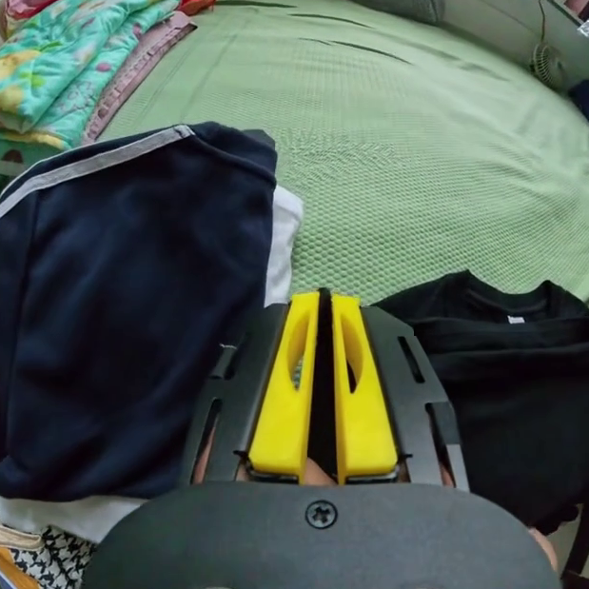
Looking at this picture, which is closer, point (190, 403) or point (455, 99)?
point (190, 403)

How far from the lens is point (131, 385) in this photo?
173 millimetres

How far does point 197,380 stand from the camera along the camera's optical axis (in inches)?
7.19

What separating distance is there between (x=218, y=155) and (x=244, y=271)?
0.09 meters

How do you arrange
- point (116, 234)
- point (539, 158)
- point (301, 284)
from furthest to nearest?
1. point (539, 158)
2. point (301, 284)
3. point (116, 234)

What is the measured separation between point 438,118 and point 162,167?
1.502 ft

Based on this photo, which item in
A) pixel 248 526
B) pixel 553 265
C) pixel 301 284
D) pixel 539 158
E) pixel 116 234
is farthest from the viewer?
pixel 539 158

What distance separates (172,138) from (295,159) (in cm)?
17.3

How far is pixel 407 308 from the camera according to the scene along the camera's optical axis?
25.1 centimetres

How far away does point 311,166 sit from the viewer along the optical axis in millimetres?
304

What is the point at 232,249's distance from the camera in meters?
0.19

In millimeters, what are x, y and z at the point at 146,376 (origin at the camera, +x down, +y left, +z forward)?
(58, 111, 176)

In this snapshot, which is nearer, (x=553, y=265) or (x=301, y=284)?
(x=301, y=284)

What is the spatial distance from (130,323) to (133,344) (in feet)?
0.05

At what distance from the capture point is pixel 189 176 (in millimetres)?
179

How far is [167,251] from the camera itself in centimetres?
18.1

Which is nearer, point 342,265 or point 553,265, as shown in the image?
point 342,265

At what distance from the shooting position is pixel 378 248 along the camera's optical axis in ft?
0.89

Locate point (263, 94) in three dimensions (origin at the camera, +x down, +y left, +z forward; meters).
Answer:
(-0.315, 0.058, 0.357)

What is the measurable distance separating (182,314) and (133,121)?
0.37m

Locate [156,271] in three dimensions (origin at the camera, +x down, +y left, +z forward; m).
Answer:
(-0.017, 0.099, 0.179)

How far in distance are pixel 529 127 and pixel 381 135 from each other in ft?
1.77

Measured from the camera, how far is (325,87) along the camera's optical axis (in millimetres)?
372
